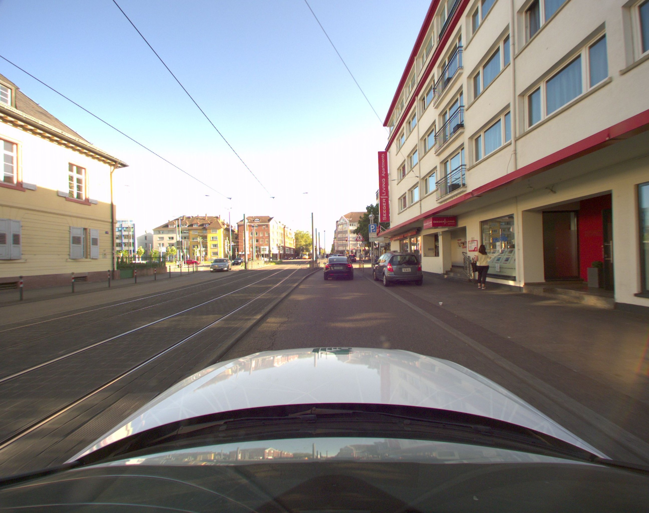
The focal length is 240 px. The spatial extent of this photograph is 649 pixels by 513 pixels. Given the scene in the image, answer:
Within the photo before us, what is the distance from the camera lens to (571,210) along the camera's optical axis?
842 centimetres

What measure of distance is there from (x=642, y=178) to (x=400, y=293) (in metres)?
6.40

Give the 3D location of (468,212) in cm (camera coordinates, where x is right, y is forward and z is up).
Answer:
(662, 1150, 201)

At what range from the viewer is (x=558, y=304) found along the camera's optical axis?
6.33m

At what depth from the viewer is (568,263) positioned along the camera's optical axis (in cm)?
876

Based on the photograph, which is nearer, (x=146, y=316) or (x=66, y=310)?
(x=146, y=316)

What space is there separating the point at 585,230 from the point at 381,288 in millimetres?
7200

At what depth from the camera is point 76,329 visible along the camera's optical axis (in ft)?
17.3

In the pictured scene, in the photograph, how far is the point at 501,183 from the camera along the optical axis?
7.01 meters

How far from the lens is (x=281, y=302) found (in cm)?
798

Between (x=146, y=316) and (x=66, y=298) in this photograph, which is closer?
(x=146, y=316)

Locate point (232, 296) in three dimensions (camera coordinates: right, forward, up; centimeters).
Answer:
(-358, 902, -153)

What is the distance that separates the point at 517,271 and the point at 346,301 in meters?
6.21

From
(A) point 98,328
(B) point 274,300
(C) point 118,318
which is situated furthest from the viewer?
(B) point 274,300

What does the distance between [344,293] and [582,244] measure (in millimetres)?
8335

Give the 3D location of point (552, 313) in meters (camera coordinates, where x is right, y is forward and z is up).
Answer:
(5.12, 5.57, -1.32)

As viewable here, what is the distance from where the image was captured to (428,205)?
53.1ft

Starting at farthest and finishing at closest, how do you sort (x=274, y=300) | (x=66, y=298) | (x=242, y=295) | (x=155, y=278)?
(x=155, y=278)
(x=66, y=298)
(x=242, y=295)
(x=274, y=300)

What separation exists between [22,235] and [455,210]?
2227 cm

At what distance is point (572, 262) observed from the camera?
8647mm

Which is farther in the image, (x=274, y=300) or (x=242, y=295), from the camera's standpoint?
(x=242, y=295)

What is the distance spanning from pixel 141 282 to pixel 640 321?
22.6 metres

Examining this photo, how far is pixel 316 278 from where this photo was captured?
16.5 metres
